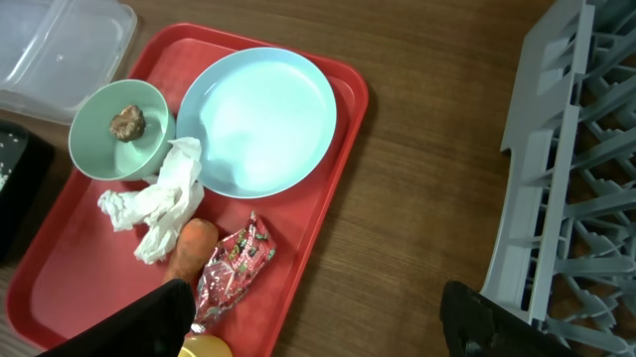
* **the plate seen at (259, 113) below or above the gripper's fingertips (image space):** Above
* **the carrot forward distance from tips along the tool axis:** 19 cm
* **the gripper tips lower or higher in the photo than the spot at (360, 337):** Higher
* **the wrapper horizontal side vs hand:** Left
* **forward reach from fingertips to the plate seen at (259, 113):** 31 cm
